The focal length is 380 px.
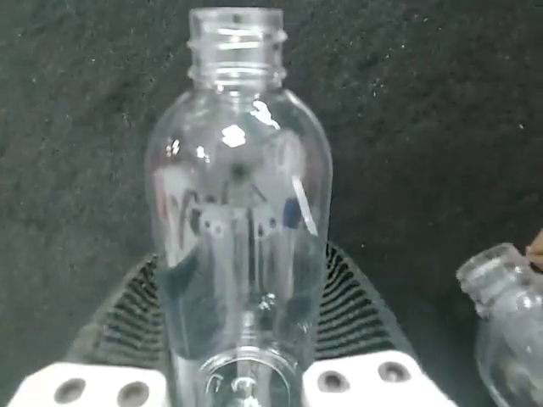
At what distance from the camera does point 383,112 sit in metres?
0.144

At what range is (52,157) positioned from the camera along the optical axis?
0.553ft

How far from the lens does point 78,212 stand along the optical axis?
165 millimetres

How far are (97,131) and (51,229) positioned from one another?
1.85 inches

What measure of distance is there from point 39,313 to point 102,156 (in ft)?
0.236

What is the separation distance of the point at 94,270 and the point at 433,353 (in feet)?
0.439

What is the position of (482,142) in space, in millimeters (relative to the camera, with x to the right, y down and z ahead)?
(76, -20, 136)

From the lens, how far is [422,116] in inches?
5.55

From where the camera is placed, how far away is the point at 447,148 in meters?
0.138

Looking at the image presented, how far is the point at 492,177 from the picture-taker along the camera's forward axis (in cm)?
13.4

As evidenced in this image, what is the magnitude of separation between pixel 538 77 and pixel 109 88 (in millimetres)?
165

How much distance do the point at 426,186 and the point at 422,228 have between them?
0.049ft

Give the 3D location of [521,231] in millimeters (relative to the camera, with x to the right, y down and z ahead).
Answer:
(86, 11, 129)

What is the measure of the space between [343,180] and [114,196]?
95 millimetres

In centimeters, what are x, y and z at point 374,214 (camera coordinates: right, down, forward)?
(4.0, 0.6, 14.1)

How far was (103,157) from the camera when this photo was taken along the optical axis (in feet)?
0.538

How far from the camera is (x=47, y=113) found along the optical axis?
0.169 m

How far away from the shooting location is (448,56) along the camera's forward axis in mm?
142
